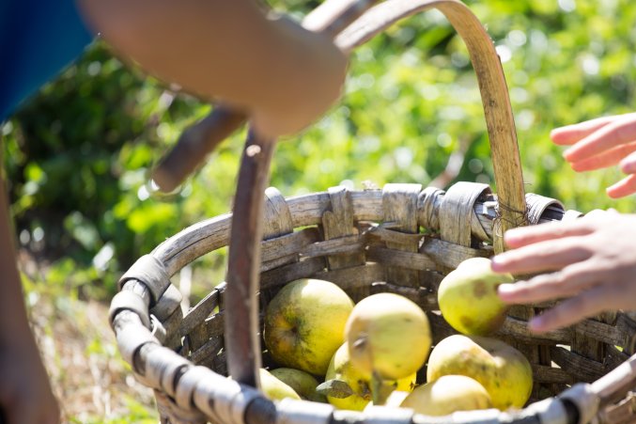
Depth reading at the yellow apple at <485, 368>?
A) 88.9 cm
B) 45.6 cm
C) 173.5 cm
A
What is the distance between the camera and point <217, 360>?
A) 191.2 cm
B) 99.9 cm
B
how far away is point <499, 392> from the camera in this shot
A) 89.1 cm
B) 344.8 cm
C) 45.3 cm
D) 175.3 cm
A
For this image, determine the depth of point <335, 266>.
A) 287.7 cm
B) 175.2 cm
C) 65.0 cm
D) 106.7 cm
D
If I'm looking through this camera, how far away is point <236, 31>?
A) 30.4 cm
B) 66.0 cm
B
